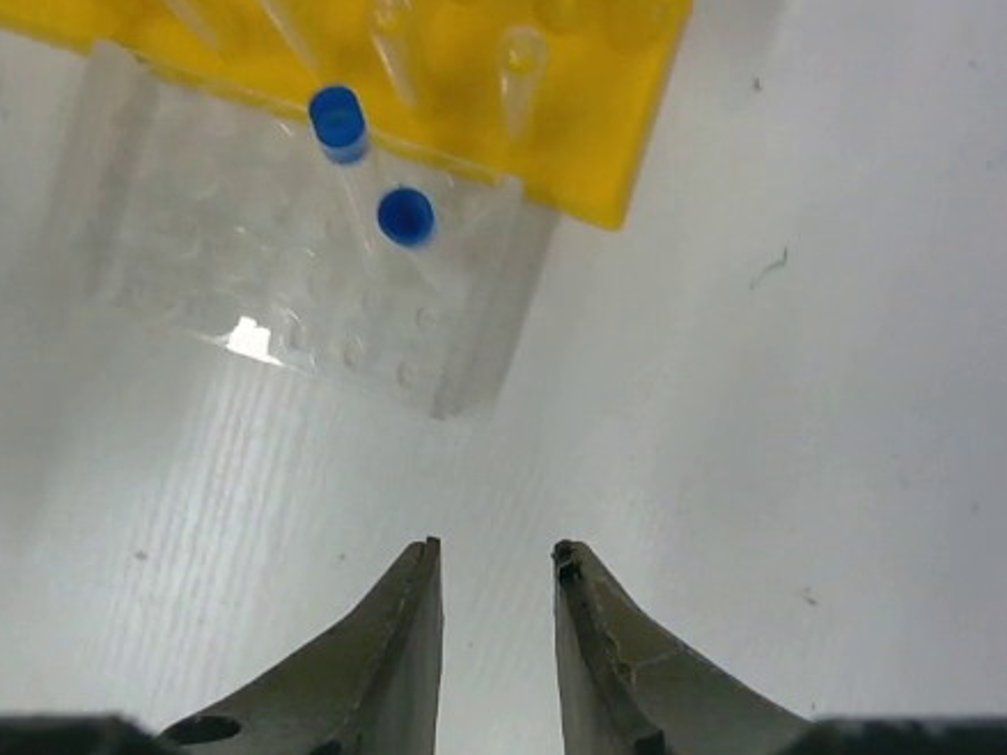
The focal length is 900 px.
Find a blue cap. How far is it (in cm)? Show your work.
Location: (338, 120)
Endpoints: (327, 87), (351, 161)
Span in pixels = sqrt((351 - 327)^2 + (161 - 87)^2) = 78 px
Physical span ≈ 1.7 cm
Distance = focal length * physical span / span in pixels = 900 * 1.7 / 78 = 19.6 cm
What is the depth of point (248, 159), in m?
0.29
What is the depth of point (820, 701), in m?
0.30
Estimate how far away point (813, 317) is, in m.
0.30
